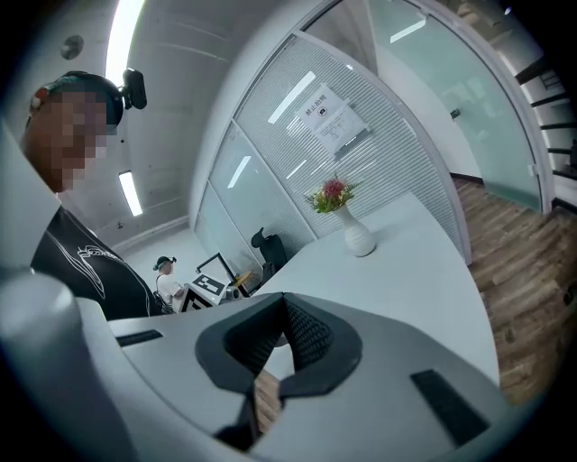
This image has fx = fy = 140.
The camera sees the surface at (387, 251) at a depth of 39.4cm.
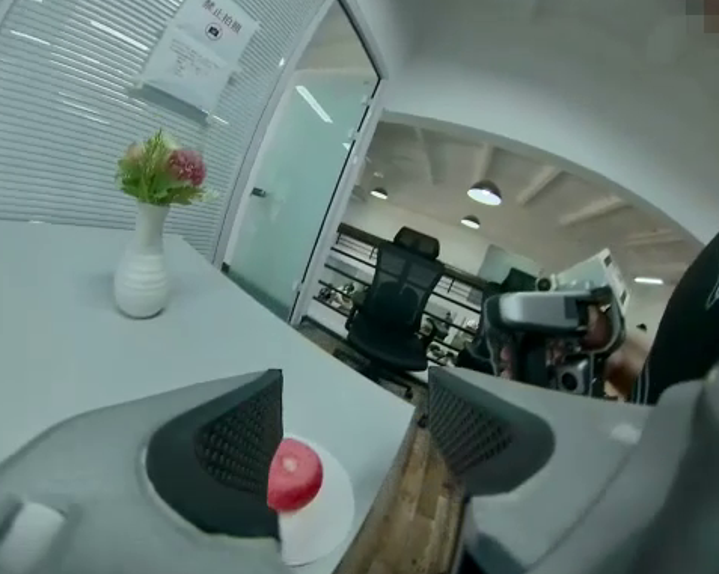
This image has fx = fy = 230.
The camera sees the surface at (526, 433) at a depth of 4.4cm.
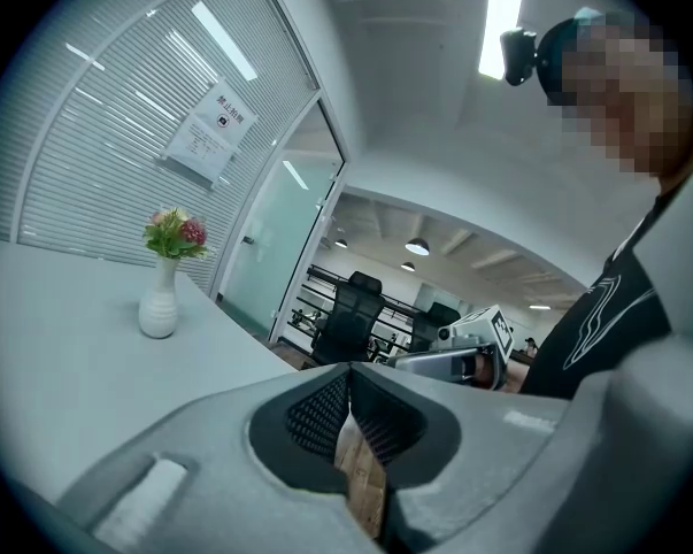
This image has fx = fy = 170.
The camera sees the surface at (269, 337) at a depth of 193.8cm.
